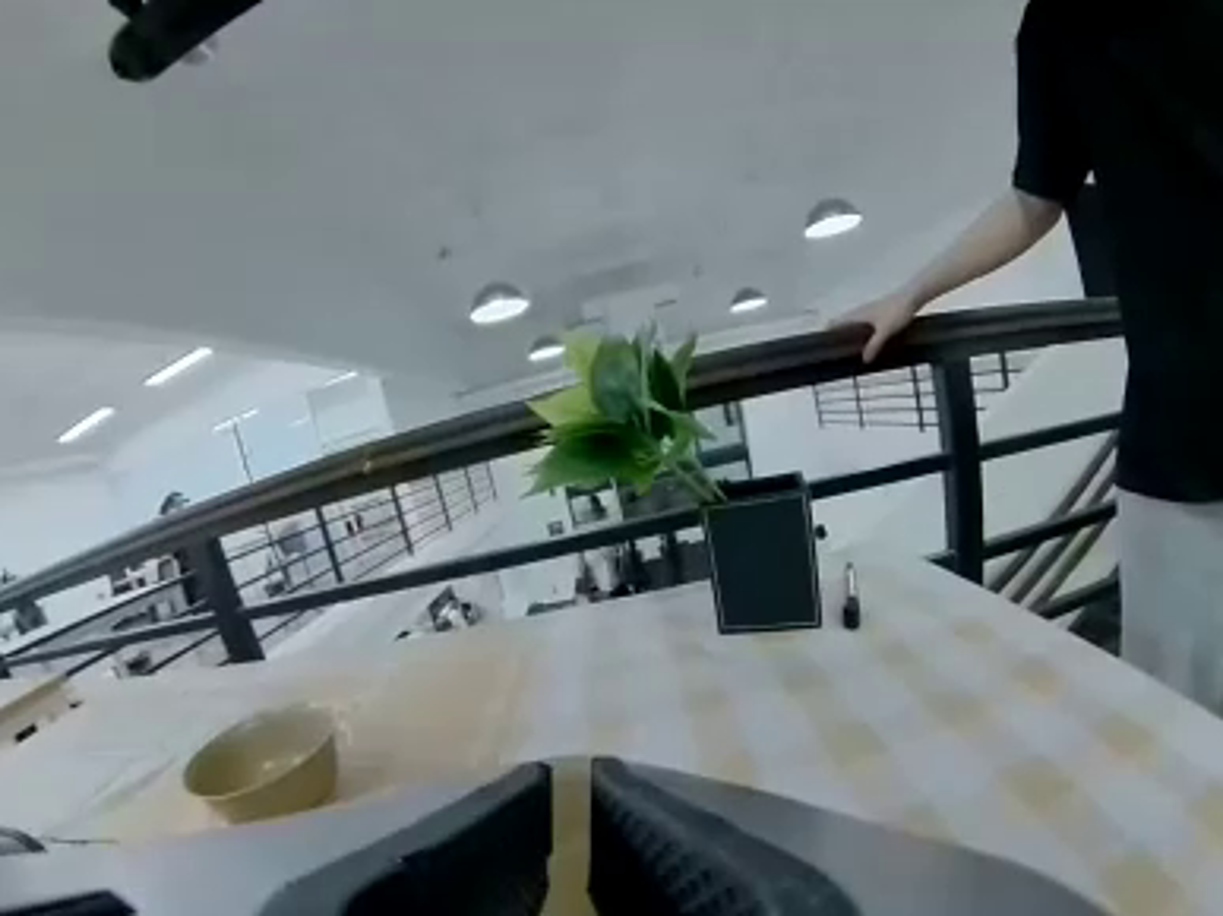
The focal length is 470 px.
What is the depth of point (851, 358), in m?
0.633
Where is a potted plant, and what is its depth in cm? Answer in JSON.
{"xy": [630, 424], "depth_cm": 34.5}
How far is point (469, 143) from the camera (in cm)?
292.6
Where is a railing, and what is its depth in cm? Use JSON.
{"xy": [962, 349], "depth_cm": 60.0}
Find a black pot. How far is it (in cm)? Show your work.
Position in the image: (763, 557)
Edge pixels: (708, 562), (815, 549)
Size in pixels = √((815 − 708)² + (562 − 549)²) = 108 px
Actual size ≈ 8.6 cm
Depth = focal length × actual size / size in pixels = 470 × 8.6 / 108 = 37.4 cm
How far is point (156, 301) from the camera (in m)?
2.117
